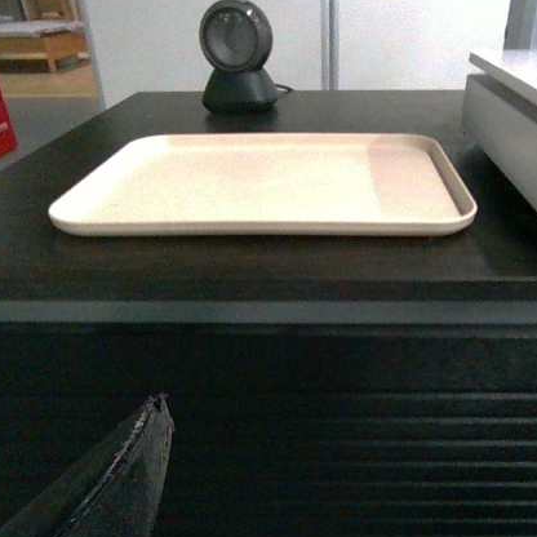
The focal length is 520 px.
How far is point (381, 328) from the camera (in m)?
0.324
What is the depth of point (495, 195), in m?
0.416
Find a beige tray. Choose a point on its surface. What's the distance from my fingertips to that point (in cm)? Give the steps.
Where the fingertips would meet: pixel (375, 405), depth ≈ 10.0 cm
Beige tray: pixel (171, 185), depth ≈ 44.5 cm
Forward = object depth − fingertip depth = 44.5 − 10.0 = 34.5 cm
Right of the fingertips ≈ -14.4 cm
Down from the fingertips ≈ -11.1 cm
Straight-line distance = √(forward² + right² + down²) = √(34.5² + (-14.4)² + (-11.1)²) = 39.0 cm
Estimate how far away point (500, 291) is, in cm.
30.6
